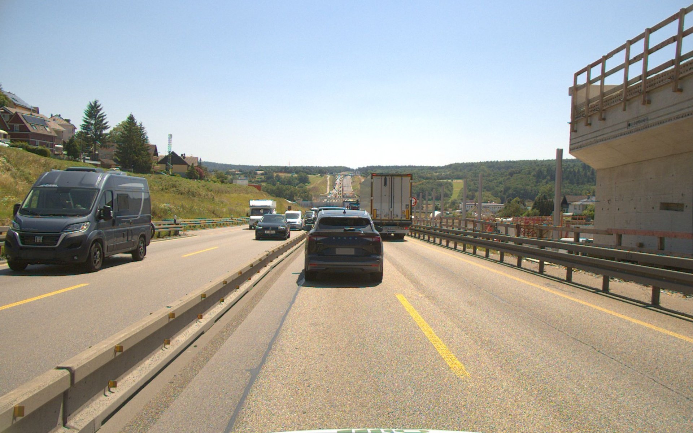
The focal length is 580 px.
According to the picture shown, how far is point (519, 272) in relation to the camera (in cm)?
1627

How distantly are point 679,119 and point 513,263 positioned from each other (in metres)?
6.68

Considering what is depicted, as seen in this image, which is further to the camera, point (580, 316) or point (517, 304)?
point (517, 304)

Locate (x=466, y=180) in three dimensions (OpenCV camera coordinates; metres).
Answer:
(9.25, -2.52, 47.19)

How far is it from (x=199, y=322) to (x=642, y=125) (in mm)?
14476

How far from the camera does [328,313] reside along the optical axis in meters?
9.11

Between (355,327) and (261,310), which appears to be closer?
(355,327)

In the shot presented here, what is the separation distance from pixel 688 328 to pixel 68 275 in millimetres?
12833

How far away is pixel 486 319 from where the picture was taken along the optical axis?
879 centimetres

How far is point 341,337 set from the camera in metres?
7.34

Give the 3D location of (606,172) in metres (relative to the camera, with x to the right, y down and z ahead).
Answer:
(9.34, -1.43, 21.39)

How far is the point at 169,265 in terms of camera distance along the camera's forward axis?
656 inches

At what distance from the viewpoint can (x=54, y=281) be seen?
12.5 metres

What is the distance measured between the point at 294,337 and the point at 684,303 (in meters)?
7.73

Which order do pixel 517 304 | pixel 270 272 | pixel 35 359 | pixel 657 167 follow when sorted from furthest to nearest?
pixel 657 167 → pixel 270 272 → pixel 517 304 → pixel 35 359

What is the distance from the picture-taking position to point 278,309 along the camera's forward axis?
30.4ft

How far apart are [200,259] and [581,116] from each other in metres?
14.3

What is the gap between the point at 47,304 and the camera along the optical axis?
9.66 m

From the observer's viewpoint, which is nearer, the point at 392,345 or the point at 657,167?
the point at 392,345

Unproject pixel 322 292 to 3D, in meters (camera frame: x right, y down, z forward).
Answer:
(-0.60, 1.50, 11.50)

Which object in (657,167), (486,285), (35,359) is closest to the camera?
(35,359)

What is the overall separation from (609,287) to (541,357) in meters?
7.35

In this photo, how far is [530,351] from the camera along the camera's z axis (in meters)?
6.73
